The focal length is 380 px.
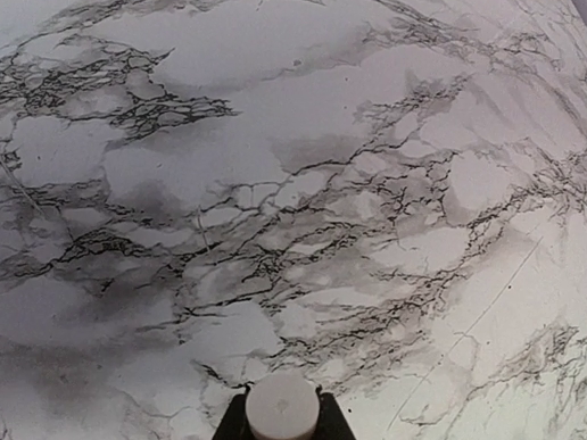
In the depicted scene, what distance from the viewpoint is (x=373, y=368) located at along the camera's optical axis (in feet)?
0.626

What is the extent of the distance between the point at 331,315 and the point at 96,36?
0.692 feet

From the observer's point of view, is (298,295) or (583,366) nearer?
(298,295)

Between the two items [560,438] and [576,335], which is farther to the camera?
[576,335]

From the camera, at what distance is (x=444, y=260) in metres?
0.222

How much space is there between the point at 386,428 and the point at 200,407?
3.91 inches

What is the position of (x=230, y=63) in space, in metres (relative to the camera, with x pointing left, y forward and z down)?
(0.037, 0.214, -0.093)

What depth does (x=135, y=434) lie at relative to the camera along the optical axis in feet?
0.488

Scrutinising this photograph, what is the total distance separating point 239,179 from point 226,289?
57mm

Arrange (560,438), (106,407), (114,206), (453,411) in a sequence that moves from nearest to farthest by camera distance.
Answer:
1. (106,407)
2. (114,206)
3. (453,411)
4. (560,438)

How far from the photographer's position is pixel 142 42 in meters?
0.201

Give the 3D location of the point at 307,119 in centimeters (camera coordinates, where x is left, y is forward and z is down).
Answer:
(-0.8, 21.8, -5.8)

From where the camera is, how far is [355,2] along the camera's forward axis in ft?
0.856

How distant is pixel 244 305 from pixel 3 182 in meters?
0.140

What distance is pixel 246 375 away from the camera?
172mm

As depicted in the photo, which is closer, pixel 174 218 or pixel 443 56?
pixel 174 218

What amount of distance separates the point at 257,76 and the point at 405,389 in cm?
19.8

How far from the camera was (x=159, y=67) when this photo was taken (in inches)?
7.87

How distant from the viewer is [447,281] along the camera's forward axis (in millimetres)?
218

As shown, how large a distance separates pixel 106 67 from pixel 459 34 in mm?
283

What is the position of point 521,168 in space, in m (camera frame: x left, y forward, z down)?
(-0.182, 0.268, -0.040)

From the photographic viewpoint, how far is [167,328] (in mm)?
167

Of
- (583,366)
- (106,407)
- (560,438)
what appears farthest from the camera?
(583,366)
